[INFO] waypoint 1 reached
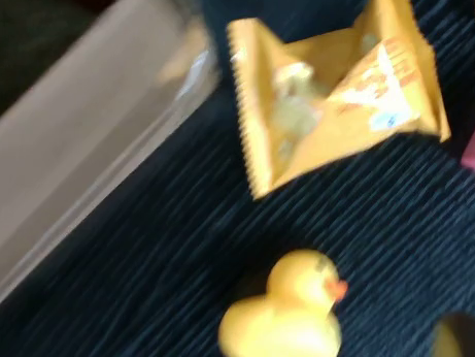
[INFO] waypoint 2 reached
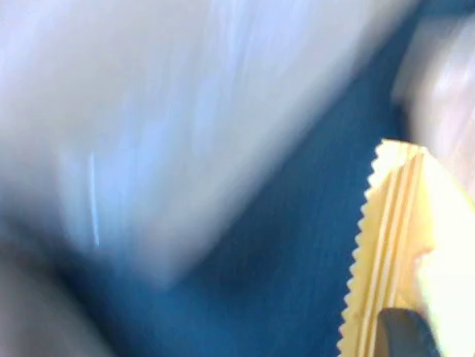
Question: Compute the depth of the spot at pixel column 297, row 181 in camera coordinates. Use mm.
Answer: 222

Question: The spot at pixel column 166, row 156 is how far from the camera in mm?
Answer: 225

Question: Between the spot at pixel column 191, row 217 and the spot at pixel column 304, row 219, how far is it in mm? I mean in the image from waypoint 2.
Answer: 40

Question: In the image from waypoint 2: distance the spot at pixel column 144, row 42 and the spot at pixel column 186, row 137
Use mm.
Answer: 43

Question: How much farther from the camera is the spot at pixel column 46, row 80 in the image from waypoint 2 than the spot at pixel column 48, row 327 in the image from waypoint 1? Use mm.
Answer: 32

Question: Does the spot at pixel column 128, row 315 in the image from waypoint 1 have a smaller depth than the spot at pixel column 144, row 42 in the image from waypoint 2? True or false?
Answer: True

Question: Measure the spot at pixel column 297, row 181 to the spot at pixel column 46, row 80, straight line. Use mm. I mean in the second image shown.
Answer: 102

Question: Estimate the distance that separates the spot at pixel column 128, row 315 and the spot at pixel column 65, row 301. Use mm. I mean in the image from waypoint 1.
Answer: 21

